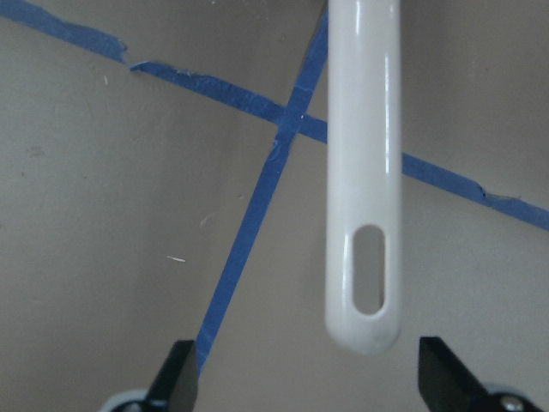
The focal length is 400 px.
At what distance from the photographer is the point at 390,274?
0.12 metres

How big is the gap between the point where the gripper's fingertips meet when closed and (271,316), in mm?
63

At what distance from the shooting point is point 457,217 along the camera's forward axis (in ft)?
0.69

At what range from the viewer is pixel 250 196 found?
202mm

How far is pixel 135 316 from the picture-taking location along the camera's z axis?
0.716ft

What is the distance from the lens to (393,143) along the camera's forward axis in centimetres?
12.3

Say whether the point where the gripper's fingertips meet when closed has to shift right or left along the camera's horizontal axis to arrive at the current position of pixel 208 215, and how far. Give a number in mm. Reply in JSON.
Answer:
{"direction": "left", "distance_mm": 48}

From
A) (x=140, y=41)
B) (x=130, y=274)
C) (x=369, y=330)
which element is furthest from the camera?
(x=130, y=274)

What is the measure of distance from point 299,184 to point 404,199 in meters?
0.06

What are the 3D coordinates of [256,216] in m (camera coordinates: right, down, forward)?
(-0.012, 0.007, 0.205)

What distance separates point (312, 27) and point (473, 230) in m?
0.13

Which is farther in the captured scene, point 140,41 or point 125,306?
point 125,306

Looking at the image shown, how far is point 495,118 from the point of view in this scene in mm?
197

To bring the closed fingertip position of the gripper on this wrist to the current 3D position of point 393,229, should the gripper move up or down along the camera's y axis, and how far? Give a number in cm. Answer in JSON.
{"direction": "up", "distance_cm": 5.2}

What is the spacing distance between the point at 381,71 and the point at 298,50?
0.07 m

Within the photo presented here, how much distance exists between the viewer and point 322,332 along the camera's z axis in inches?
8.85

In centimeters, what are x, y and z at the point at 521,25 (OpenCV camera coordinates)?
(11.4, -8.4, 18.6)

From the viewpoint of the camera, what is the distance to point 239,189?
0.20 meters

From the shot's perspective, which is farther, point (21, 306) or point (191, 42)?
point (21, 306)

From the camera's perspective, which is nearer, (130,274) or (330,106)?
(330,106)

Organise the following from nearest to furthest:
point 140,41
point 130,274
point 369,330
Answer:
1. point 369,330
2. point 140,41
3. point 130,274

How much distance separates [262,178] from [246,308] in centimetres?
7.4

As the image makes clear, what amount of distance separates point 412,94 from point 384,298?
0.11m

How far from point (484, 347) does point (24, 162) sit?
269mm

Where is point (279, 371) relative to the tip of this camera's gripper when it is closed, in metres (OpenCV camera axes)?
(-0.011, 0.037, 0.071)

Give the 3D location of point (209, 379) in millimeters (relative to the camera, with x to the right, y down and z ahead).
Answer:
(-41, 103, 230)

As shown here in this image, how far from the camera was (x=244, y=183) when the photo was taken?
0.657 feet
